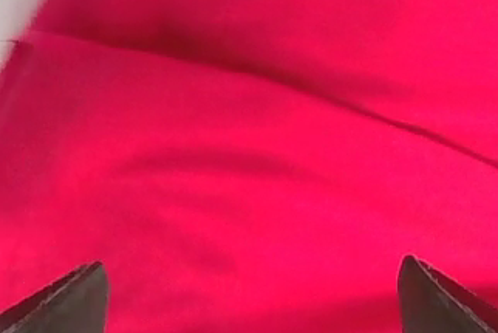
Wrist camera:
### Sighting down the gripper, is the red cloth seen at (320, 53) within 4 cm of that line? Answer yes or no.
Yes

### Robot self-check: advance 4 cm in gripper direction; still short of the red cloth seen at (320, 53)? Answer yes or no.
Yes

